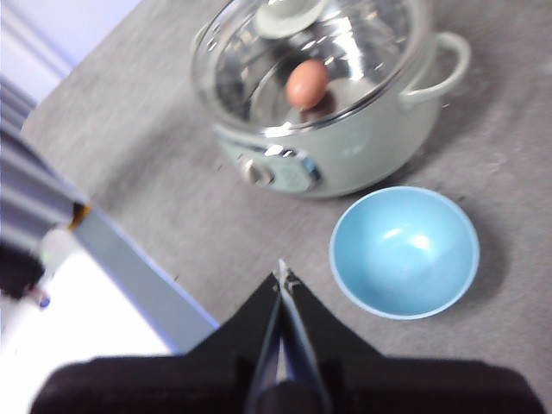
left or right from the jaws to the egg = right
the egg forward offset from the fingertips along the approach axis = 32.1 cm
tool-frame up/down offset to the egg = up 4.3 cm
